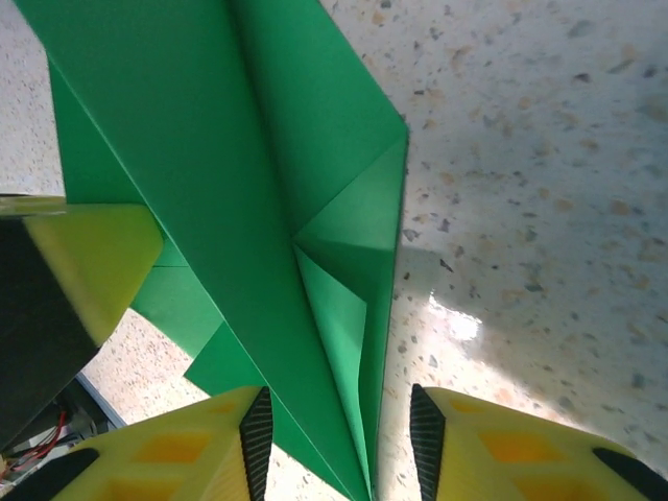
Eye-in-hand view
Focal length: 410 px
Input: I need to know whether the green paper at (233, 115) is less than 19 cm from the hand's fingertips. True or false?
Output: True.
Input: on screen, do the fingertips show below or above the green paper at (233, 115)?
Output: Below.
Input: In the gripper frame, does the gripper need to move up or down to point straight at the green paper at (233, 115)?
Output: Up.
